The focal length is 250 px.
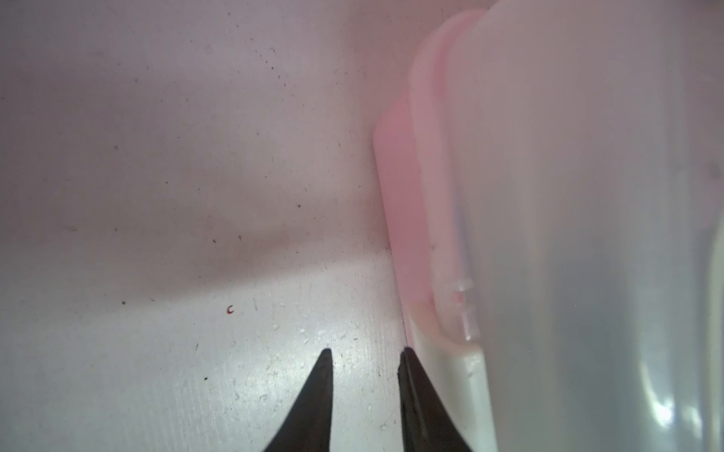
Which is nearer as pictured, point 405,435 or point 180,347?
point 405,435

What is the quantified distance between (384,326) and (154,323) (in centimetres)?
12.9

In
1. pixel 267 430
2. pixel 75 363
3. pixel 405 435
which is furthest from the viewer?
pixel 267 430

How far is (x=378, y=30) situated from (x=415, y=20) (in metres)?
0.028

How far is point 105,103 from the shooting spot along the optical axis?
121 millimetres

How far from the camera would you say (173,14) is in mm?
128

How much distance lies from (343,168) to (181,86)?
92mm

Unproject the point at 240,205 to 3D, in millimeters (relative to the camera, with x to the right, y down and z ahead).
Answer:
(-69, -9, 140)

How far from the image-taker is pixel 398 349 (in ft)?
0.571

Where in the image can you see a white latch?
(451,372)

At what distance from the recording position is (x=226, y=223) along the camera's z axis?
13.8 centimetres

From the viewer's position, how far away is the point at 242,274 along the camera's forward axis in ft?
0.465

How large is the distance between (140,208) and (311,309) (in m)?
0.102

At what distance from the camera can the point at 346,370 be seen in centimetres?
16.3

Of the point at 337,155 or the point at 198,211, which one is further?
the point at 337,155

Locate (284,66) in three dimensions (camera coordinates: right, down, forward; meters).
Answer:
(-0.046, -0.083, 0.144)

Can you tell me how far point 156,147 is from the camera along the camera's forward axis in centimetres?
12.8

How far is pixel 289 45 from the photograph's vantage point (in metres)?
0.145
